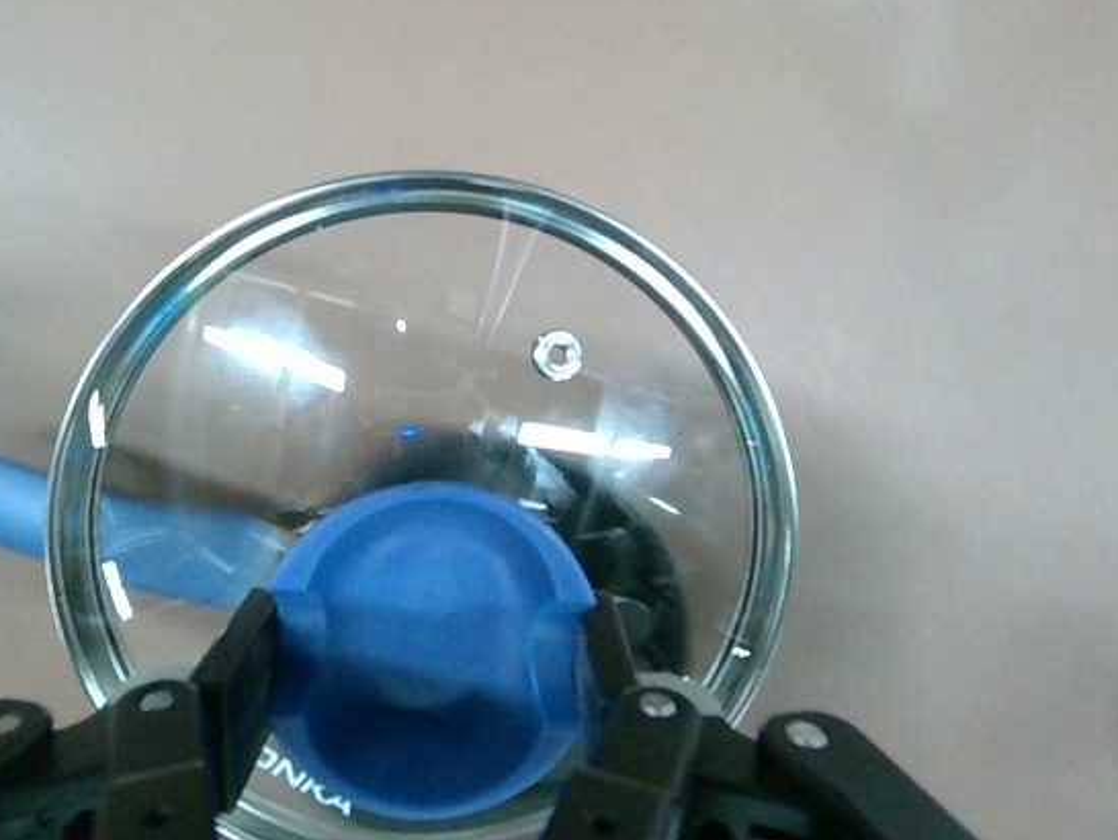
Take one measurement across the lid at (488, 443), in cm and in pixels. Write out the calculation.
True span: about 16.6 cm
Edge pixels: (63, 433), (785, 451)
Span in pixels = sqrt((785 - 63)^2 + (451 - 433)^2) = 722 px
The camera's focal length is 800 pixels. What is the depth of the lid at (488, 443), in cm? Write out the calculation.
Distance from the camera = focal length * true span / span in pixels = 800 * 16.6 / 722 = 18.4 cm
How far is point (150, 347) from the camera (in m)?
0.18
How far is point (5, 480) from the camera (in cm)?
27.0
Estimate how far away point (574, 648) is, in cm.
13.7
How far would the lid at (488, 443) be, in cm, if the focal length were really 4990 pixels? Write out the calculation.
Distance from the camera = focal length * true span / span in pixels = 4990 * 16.6 / 722 = 114.7 cm
